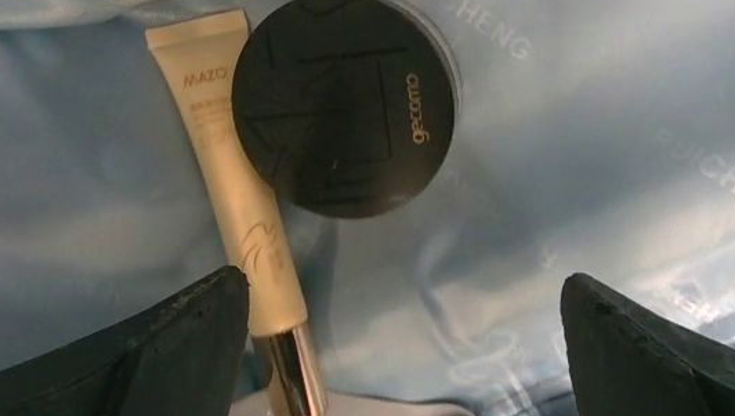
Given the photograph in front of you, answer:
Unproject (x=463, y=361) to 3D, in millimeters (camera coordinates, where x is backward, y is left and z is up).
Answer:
(-193, -32, -50)

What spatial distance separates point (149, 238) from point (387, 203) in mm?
69

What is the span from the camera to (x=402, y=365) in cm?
19.4

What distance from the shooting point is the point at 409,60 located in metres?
0.15

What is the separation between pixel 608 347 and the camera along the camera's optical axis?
107mm

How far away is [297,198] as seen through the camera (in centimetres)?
17.4

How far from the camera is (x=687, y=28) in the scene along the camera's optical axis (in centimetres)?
15.4

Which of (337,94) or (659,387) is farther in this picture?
(337,94)

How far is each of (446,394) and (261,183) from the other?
0.10 metres

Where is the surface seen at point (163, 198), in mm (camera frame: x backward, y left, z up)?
(-180, 59, 3)

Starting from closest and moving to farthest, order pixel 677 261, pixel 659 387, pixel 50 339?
pixel 659 387
pixel 50 339
pixel 677 261

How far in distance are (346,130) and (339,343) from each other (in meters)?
0.07

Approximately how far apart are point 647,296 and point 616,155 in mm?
47

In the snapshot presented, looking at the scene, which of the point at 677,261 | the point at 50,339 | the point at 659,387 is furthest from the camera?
the point at 677,261

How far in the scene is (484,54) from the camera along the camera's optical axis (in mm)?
170

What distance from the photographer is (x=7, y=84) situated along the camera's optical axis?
149 mm

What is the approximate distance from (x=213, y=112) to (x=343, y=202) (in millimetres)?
47

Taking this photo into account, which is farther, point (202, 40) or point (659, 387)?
point (202, 40)

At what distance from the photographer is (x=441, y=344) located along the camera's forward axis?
189mm

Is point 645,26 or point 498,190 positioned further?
point 498,190

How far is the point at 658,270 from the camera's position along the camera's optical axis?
0.17 m

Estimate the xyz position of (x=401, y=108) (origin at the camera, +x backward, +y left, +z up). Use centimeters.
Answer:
(-15.8, -0.9, 2.6)

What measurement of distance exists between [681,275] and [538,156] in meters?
0.06
